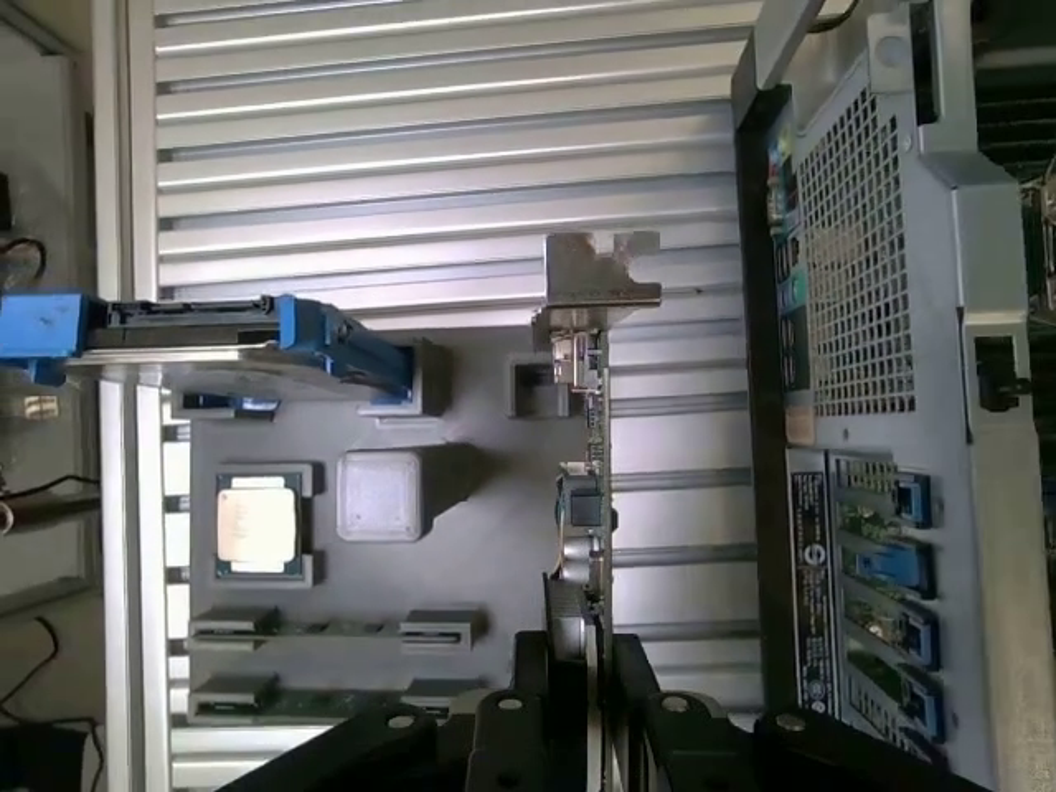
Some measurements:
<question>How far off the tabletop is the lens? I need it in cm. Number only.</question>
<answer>34.1</answer>
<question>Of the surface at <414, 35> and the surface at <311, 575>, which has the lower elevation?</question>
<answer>surface at <414, 35></answer>
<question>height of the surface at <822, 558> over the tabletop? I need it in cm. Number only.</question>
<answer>1.9</answer>
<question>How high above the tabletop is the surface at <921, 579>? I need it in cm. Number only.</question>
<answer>13.9</answer>
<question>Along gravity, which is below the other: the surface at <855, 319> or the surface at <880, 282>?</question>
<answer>surface at <855, 319></answer>
